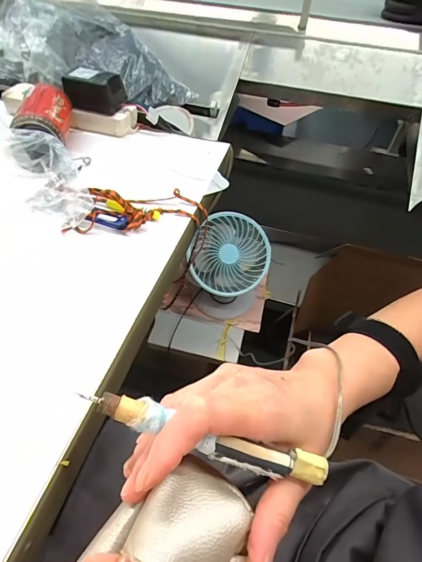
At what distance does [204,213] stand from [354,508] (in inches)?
13.02

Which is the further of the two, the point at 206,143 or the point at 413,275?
the point at 413,275

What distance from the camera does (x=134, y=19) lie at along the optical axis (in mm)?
809

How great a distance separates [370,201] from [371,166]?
14.3cm

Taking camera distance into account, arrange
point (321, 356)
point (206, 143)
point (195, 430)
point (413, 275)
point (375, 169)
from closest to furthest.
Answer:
point (195, 430) < point (321, 356) < point (206, 143) < point (413, 275) < point (375, 169)

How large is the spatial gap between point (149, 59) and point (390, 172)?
994mm

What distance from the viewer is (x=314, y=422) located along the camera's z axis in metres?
0.22

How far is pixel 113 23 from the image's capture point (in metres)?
0.67

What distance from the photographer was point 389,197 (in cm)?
128.0

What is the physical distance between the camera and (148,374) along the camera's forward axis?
107.1 centimetres

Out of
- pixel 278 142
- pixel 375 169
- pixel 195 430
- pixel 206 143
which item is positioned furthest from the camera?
pixel 278 142

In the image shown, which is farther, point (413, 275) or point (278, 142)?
point (278, 142)

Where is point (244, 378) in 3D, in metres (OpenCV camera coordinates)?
(0.020, 0.058, 0.215)

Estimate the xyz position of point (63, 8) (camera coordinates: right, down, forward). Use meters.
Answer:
(-0.240, -0.445, 0.577)

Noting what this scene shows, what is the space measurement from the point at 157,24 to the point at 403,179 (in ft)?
3.15

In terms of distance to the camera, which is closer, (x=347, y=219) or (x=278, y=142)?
(x=347, y=219)

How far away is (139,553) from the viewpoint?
6.67 inches

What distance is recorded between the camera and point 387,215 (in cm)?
129.4

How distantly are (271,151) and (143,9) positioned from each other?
0.77 metres

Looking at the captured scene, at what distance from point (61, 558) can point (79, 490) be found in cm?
4.9

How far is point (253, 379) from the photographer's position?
214mm

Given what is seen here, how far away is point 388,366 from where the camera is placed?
0.858 feet

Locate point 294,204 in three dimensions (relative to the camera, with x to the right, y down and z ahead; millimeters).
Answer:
(312, -285, 1334)
